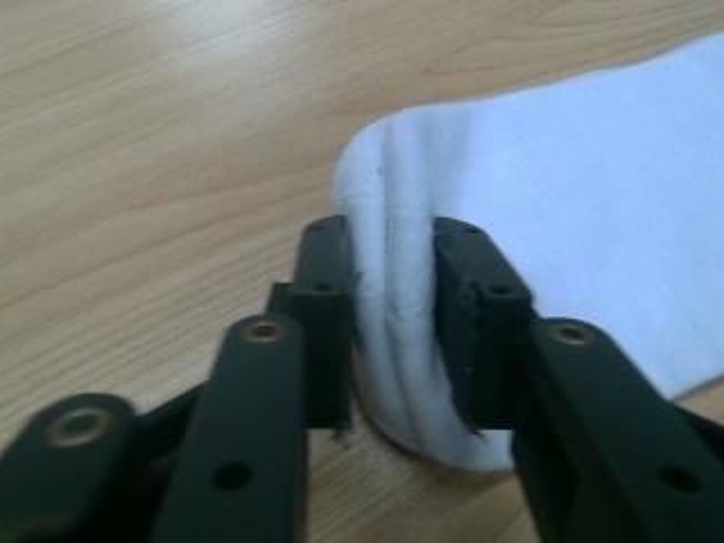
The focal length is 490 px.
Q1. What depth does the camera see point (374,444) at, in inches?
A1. 4.0 inches

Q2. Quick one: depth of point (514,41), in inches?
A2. 6.0 inches

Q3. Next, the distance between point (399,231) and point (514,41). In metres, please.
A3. 0.093 metres

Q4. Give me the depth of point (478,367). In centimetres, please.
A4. 7.8 centimetres

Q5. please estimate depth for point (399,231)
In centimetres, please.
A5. 9.7 centimetres

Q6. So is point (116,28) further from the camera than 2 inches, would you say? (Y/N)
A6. Y

